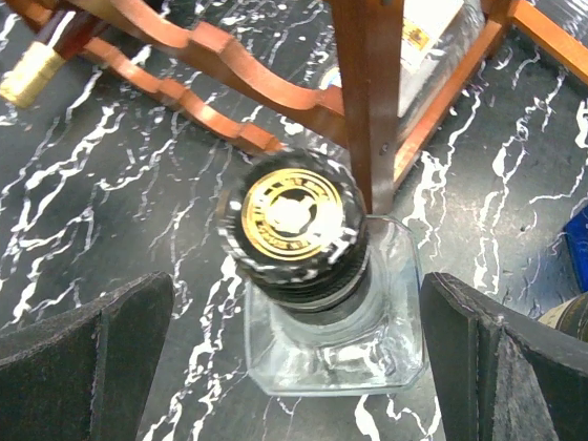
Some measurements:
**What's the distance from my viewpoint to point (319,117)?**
25.9 cm.

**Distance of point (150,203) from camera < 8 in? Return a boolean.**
False

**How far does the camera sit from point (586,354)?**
7.6 cm.

